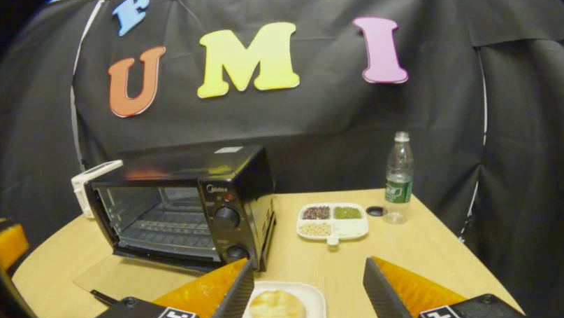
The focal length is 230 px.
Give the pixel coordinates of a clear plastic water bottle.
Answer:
[398,176]

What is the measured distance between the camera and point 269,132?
2.281ft

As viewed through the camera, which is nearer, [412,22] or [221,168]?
[221,168]

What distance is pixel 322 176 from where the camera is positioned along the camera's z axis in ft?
2.306

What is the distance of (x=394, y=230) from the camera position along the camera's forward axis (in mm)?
420

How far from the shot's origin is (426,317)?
0.051m

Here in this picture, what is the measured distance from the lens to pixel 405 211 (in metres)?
0.428

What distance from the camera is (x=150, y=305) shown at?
65 millimetres

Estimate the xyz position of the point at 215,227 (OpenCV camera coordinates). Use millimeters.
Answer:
(-99, 110, 303)

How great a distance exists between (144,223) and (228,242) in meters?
0.284

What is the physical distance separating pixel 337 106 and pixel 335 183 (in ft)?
0.909

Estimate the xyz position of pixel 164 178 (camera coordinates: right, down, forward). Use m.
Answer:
(-0.178, 0.029, 0.304)

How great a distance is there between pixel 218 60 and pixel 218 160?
501mm

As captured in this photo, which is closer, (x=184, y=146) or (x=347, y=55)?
(x=347, y=55)

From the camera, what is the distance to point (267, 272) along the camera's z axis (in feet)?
1.133

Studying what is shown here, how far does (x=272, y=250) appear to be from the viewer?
0.411 metres

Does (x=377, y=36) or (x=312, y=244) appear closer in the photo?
(x=312, y=244)
